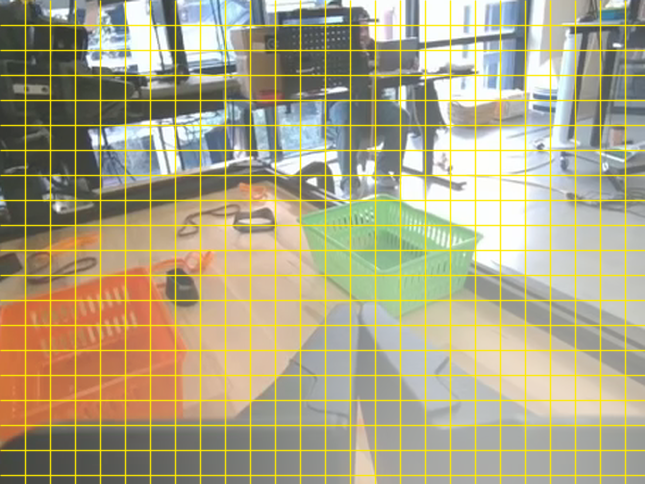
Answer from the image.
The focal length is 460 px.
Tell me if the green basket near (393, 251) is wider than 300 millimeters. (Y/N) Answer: N.
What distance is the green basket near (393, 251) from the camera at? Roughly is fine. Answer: Around 498 millimeters.
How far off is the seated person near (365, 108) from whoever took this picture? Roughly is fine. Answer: Around 2938 millimeters.
